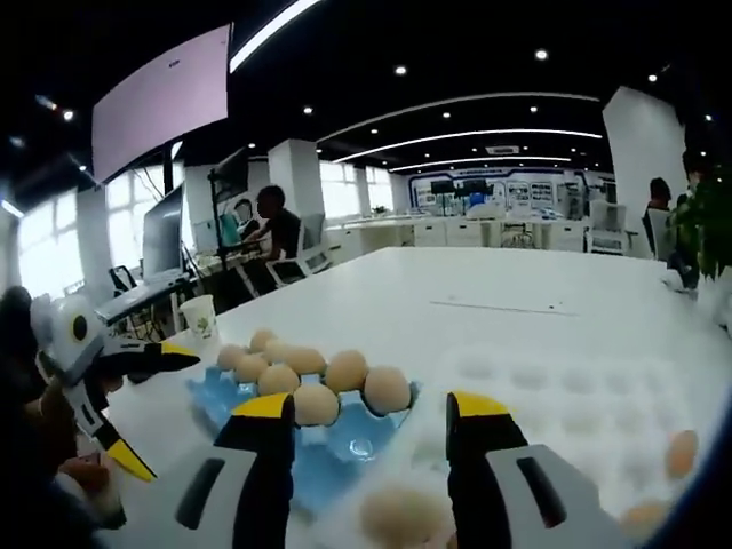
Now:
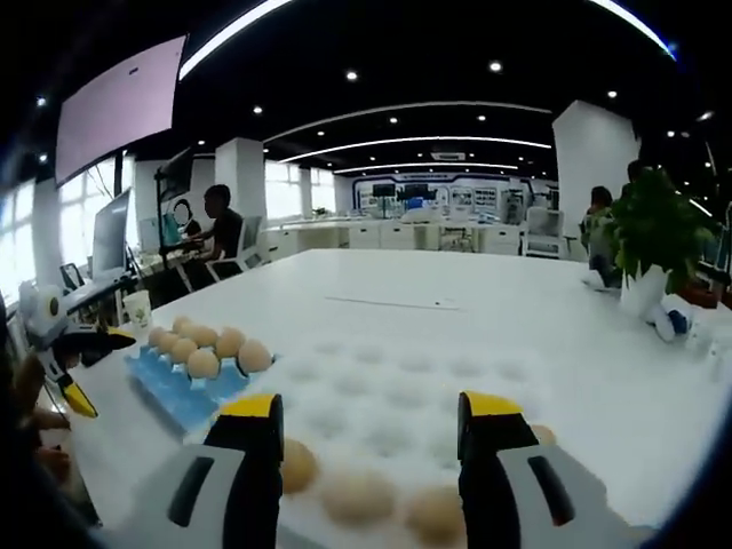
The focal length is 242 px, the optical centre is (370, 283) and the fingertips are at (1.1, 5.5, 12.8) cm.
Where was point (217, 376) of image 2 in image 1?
[338, 419]
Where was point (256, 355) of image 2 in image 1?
[390, 386]
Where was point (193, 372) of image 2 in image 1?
[303, 415]
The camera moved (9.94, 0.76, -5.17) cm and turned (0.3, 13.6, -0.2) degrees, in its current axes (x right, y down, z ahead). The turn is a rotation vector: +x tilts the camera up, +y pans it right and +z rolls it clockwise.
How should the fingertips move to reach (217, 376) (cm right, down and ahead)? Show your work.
In image 1: (338, 419)
Lens distortion: too large to triangulate
Estimated depth ≈ 21.4 cm
Right of the camera ≈ -16.8 cm
Down from the camera ≈ 10.3 cm
From the fingertips = (right, down, depth) − fingertips = (-16.8, 10.3, 21.4) − (1.1, 5.5, 12.8) = (-17.9, 4.8, 8.6) cm
Would closing now pinch that exact spot? no
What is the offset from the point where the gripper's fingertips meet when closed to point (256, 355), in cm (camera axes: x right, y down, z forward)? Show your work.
In image 1: (390, 386)
Lens distortion: too large to triangulate
Estimated depth ≈ 23.7 cm
Right of the camera ≈ -12.4 cm
Down from the camera ≈ 7.8 cm
From the fingertips = (right, down, depth) − fingertips = (-12.4, 7.8, 23.7) − (1.1, 5.5, 12.8) = (-13.5, 2.3, 10.9) cm
Would closing now pinch that exact spot? no
